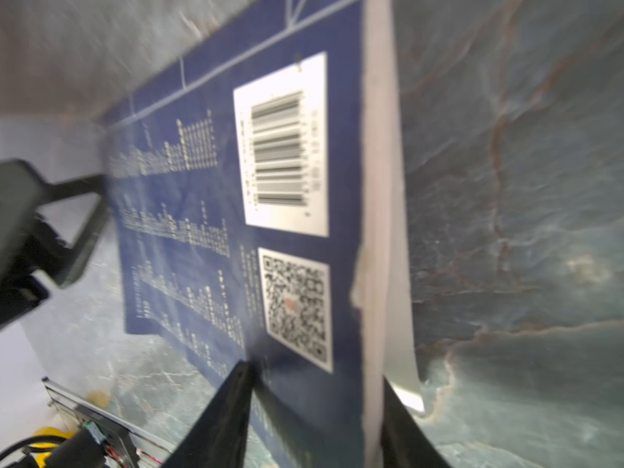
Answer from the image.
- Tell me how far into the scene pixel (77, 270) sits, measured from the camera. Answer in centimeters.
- Around 17.0 centimeters.
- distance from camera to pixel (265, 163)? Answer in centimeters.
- I'd estimate 6.8 centimeters.
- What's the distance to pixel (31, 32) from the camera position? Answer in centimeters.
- Roughly 17.0 centimeters.
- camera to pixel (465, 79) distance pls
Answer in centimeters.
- The camera is 7.2 centimeters from pixel (465, 79).
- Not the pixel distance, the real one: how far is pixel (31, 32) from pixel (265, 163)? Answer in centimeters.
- About 23.5 centimeters.
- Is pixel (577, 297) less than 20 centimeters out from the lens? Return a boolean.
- true
